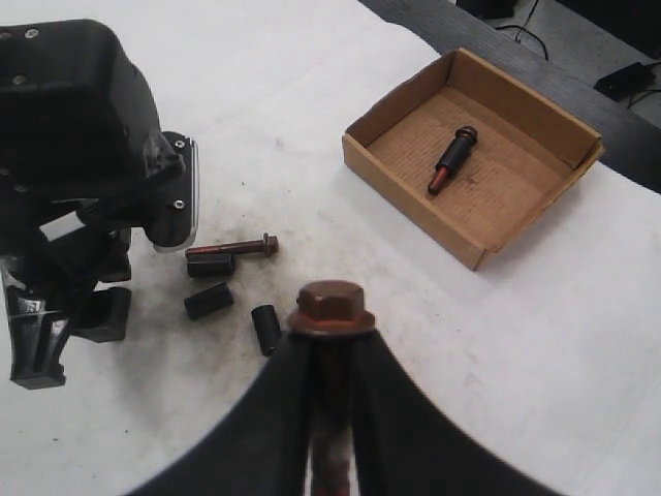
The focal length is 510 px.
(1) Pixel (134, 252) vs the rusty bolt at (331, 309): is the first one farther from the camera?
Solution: Yep
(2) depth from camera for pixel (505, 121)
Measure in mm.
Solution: 481 mm
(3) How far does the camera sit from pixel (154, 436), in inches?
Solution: 13.7 in
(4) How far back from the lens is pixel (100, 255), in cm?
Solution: 29.5 cm
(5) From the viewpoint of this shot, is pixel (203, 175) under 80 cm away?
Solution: Yep
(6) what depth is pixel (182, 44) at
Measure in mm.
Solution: 537 mm
